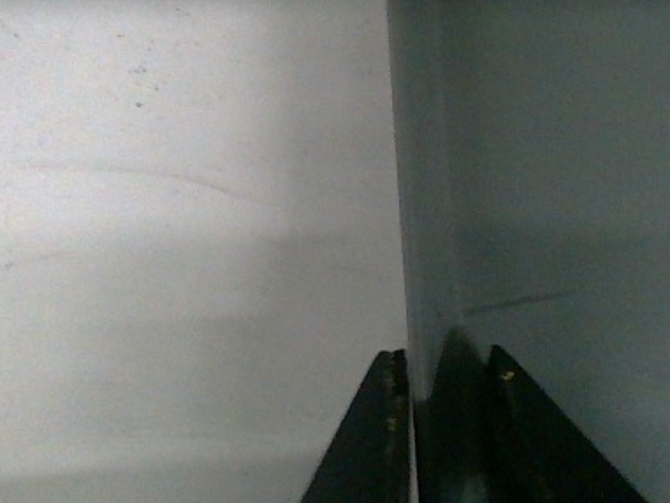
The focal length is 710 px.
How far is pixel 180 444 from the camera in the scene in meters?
0.110

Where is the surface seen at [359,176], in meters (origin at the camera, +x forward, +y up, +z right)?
(0.117, 0.012, 0.004)

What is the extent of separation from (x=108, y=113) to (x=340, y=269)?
0.157 ft

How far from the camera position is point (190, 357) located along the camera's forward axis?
0.112 m

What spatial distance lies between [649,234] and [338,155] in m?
0.051

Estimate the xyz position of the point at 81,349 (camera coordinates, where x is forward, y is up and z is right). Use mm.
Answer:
(113, -15, -39)

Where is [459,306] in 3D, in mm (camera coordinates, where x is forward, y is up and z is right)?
(108, -8, 19)

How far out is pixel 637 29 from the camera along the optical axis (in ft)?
0.376

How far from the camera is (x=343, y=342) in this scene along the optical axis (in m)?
0.112

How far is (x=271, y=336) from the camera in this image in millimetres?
113

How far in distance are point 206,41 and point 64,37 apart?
2.5 cm

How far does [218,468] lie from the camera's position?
0.110 meters

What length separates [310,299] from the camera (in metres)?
0.113

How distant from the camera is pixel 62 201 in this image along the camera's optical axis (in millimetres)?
118

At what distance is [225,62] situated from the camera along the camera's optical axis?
0.405 feet

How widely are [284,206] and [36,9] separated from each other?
0.186 feet

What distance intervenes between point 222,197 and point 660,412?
7.5cm

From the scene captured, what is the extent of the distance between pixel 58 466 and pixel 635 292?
91mm
